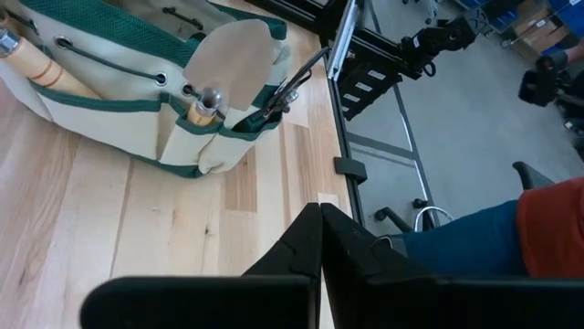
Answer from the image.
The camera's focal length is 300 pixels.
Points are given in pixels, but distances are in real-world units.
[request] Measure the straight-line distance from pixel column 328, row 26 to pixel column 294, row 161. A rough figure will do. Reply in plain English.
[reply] The distance of pixel column 328, row 26 from pixel column 294, row 161 is about 33 cm.
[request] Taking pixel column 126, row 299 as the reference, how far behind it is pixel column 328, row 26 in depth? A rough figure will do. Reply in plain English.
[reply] The depth offset of pixel column 328, row 26 relative to pixel column 126, row 299 is 56 cm.
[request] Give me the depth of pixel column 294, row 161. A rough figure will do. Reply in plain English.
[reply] From the lens, pixel column 294, row 161 is about 42 cm away.
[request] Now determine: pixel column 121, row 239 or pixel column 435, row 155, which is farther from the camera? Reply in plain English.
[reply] Of pixel column 121, row 239 and pixel column 435, row 155, the one farther from the camera is pixel column 435, row 155.
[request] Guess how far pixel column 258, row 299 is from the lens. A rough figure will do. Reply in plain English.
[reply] Seen from the camera, pixel column 258, row 299 lies at a depth of 3 cm.
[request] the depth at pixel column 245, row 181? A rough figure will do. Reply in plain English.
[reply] The photo places pixel column 245, row 181 at a depth of 36 cm.
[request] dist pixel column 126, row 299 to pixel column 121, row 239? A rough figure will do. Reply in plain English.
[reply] Measured point to point, pixel column 126, row 299 and pixel column 121, row 239 are 27 cm apart.
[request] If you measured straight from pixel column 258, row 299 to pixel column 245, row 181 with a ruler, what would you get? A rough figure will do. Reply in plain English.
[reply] distance from pixel column 258, row 299 to pixel column 245, row 181 is roughly 33 cm
